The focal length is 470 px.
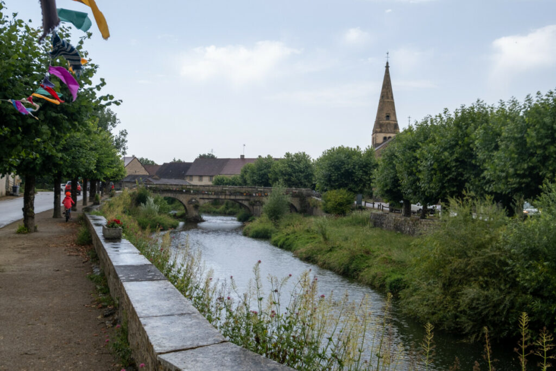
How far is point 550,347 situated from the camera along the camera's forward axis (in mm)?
10195

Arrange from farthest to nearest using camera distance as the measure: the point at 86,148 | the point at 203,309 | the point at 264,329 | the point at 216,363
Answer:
the point at 86,148, the point at 203,309, the point at 264,329, the point at 216,363

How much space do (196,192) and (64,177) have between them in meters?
24.2

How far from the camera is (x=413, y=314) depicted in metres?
13.8

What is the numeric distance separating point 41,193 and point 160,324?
166ft

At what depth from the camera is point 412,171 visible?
25109mm

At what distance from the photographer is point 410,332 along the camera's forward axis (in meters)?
12.5

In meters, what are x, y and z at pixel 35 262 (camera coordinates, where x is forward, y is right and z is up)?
(10.09, -5.19, -1.64)

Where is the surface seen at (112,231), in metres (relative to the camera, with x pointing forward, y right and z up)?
(9.66, -3.40, -0.93)

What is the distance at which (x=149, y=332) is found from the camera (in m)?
3.60

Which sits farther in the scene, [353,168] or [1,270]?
[353,168]

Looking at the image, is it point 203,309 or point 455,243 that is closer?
point 203,309

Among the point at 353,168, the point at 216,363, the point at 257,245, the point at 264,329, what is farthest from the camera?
the point at 353,168

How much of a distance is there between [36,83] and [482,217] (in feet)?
39.3

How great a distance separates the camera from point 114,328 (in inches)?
218

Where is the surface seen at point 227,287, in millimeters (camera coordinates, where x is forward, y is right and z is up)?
(14164, -1526, -3052)

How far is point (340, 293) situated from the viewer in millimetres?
16250

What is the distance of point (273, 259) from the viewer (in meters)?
23.3

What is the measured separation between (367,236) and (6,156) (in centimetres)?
1973

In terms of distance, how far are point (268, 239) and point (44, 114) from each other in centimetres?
2407

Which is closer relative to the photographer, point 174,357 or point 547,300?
point 174,357

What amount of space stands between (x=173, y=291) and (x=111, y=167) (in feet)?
84.9

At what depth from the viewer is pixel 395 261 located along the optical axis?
18.8 meters
